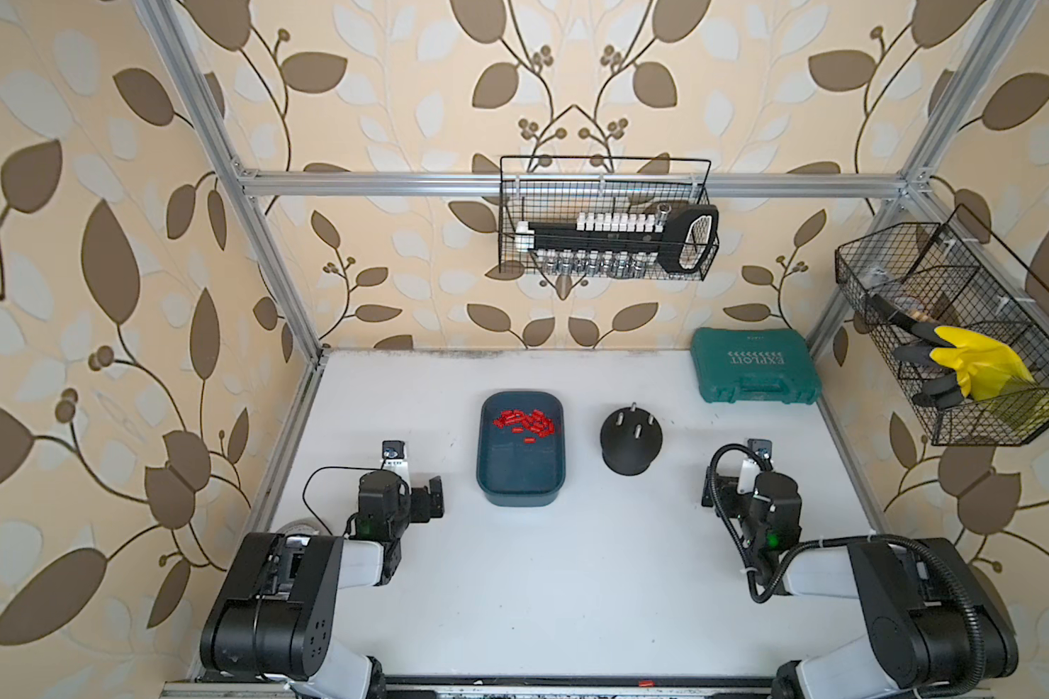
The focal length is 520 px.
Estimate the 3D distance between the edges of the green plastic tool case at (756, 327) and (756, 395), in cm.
16.4
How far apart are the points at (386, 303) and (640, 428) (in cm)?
62.8
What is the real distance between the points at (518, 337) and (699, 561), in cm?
63.4
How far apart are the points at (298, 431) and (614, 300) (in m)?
0.736
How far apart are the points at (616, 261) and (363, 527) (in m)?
0.588
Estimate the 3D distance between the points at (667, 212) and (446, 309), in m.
0.552
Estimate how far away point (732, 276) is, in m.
1.105
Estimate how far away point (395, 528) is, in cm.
78.6
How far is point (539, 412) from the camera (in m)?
1.088
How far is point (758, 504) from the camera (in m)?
0.745
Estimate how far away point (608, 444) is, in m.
1.002
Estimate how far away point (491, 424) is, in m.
1.068
